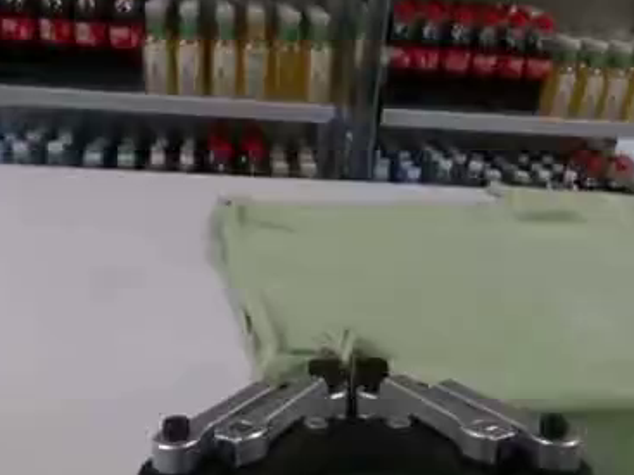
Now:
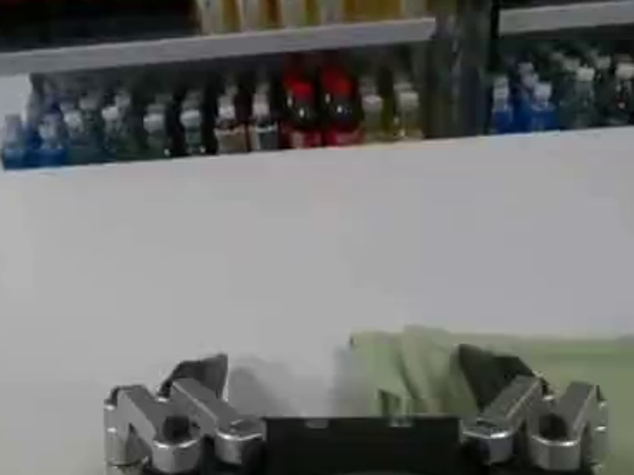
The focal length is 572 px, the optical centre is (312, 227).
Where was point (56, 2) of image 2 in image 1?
[23, 48]
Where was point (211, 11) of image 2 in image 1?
[156, 76]
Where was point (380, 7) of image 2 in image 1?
[293, 93]
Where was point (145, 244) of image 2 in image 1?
[132, 211]
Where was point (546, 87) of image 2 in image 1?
[417, 170]
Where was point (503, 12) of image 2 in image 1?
[385, 109]
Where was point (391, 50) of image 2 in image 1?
[299, 130]
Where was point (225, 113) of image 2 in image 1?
[156, 159]
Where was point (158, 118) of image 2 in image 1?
[96, 156]
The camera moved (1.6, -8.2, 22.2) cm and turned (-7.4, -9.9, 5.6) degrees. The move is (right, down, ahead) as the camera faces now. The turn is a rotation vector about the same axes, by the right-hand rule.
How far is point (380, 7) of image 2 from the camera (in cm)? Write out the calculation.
Match in image 1: (293, 93)
Lens distortion: small
Without the rotation = (293, 93) rotated by (7.4, 9.9, -5.6) degrees = (376, 8)
Disparity in x = 376 - 380 = -4 px, too small to triangulate
Depth by eye: about 105.9 cm
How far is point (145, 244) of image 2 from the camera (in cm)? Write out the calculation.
Match in image 1: (132, 211)
Lens distortion: small
Without the rotation = (132, 211) rotated by (7.4, 9.9, -5.6) degrees = (231, 151)
Disparity in y = 151 - 244 = -93 px
Pixels from centre = 151 - 227 = -76 px
Depth = (focal length * move down - pixels from centre * move ahead) / disparity = (572 * (-8.2) - (-76) * 22.2) / (-93) = (-4690.4 - (-1687.2)) / (-93) = -3003.2 / (-93) = 32.3 cm
